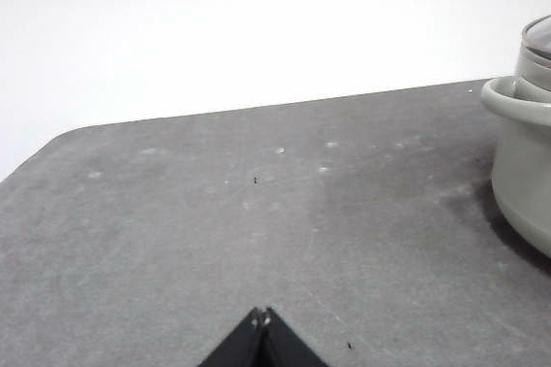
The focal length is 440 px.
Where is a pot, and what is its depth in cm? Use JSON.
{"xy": [533, 152], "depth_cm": 28.1}
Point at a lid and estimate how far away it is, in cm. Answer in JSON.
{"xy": [544, 34], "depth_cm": 33.3}
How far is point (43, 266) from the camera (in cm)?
39.2
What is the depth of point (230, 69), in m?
0.700
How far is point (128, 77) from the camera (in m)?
0.709
